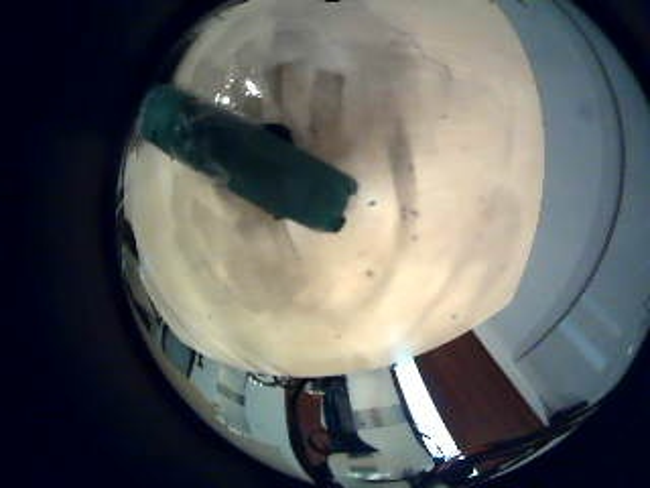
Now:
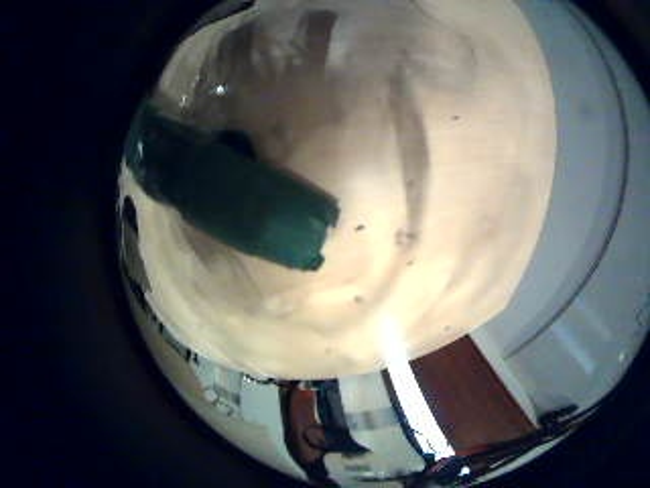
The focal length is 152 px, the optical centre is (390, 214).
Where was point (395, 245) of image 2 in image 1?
[401, 219]
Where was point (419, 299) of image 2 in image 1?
[423, 279]
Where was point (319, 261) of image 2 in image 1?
[342, 222]
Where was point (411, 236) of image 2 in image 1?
[414, 213]
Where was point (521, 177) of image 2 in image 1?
[508, 170]
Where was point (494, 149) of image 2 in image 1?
[480, 145]
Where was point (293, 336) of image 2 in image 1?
[305, 316]
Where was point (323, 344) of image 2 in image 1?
[333, 326]
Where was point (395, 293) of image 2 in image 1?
[401, 269]
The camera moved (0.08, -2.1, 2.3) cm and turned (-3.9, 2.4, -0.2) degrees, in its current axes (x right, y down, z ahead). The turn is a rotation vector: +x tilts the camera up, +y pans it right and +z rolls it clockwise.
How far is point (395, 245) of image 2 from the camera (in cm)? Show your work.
In image 1: (401, 219)
Lens distortion: small
Corrected for the turn = (401, 219) rotated by (3.9, -2.4, 0.2) degrees = (395, 209)
Disparity in y = 209 - 245 = -36 px
Pixels from centre = 209 - 214 = -5 px
Depth = (focal length × move down - pixels from centre × move ahead) / disparity = (152 × (-2.1) - (-5) × 2.3) / (-36) = (-319.2 - (-11.5)) / (-36) = -307.7 / (-36) = 8.5 cm
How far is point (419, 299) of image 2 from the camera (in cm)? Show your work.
In image 1: (423, 279)
Lens distortion: too large to triangulate
Depth ≈ 12.0 cm
